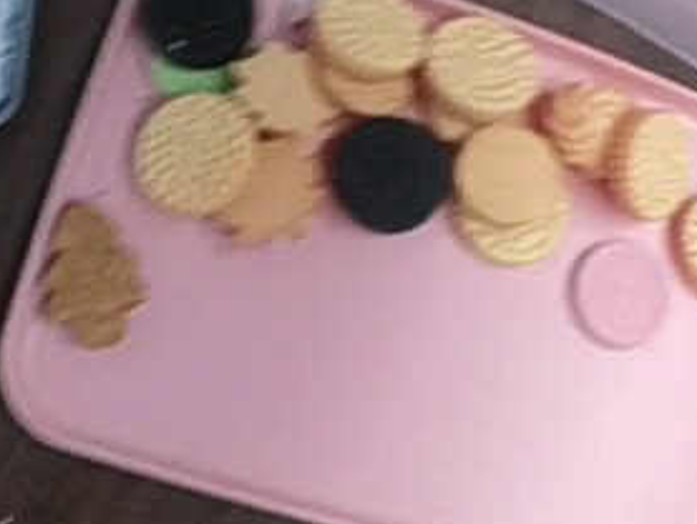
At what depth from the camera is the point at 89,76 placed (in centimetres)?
33.5

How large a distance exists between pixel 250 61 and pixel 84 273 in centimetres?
10.3

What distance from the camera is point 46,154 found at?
32.8cm

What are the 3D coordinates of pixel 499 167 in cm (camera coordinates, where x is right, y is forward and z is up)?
(6.0, 33.2, 3.8)

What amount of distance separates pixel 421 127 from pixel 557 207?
64 mm

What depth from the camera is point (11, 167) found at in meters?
0.33

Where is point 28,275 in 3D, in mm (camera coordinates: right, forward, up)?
(-122, 307, -4)

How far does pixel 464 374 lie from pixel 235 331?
0.09 meters

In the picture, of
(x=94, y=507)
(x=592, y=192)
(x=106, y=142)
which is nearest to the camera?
(x=94, y=507)

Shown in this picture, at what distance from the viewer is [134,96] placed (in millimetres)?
332

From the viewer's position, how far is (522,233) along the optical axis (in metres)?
0.34

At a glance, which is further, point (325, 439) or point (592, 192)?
point (592, 192)

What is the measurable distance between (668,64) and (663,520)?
20.5 centimetres

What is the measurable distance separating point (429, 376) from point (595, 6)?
18.8 centimetres

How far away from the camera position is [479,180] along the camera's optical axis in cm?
33.0

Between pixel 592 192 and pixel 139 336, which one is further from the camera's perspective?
pixel 592 192

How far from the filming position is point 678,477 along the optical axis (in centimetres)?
33.6

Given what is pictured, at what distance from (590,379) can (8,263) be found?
240 mm

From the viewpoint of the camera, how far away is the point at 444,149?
335 millimetres

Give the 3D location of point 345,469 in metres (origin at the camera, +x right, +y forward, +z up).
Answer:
(-0.001, 0.317, -0.079)

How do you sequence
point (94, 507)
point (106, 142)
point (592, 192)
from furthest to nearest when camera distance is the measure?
1. point (592, 192)
2. point (106, 142)
3. point (94, 507)

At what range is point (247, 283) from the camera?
0.33 metres

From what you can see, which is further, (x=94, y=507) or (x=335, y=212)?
(x=335, y=212)
